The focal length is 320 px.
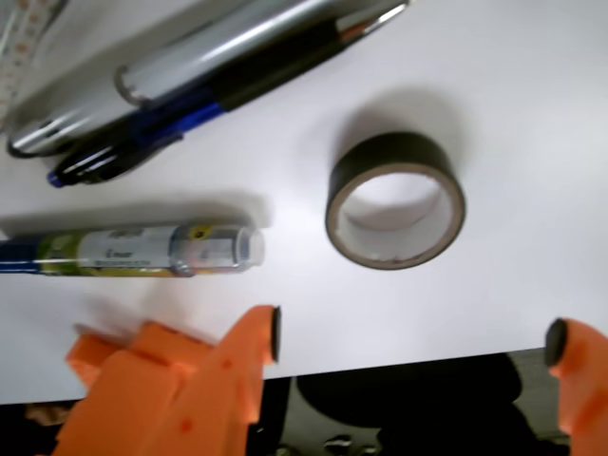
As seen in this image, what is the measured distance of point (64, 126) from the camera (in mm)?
105

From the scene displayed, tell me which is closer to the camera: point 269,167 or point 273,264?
point 269,167

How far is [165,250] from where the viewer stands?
5.07 inches

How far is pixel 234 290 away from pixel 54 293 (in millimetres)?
107

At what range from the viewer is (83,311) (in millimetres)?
195

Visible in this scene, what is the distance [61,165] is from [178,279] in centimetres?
7.3

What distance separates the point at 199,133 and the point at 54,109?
1.73 inches

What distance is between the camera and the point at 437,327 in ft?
0.592

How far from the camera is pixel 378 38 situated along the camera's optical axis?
0.304 feet

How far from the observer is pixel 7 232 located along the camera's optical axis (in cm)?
15.5

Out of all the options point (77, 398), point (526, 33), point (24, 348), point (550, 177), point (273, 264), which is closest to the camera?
point (526, 33)

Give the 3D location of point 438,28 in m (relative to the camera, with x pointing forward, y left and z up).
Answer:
(0.090, -0.034, 0.057)

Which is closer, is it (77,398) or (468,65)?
(468,65)

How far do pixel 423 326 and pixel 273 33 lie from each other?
0.158 metres

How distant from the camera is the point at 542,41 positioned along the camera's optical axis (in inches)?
3.52

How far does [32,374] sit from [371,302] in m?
0.290

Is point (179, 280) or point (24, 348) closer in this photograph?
point (179, 280)

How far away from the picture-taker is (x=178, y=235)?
13.1 cm

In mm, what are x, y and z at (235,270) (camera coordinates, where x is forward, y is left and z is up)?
(132, 33, -15)

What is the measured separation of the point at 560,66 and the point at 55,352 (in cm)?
32.4

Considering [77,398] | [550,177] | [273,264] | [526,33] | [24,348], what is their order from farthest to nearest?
1. [77,398]
2. [24,348]
3. [273,264]
4. [550,177]
5. [526,33]

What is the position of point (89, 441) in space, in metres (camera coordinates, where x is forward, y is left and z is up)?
(0.174, 0.122, -0.113)

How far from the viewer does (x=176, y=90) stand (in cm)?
9.8
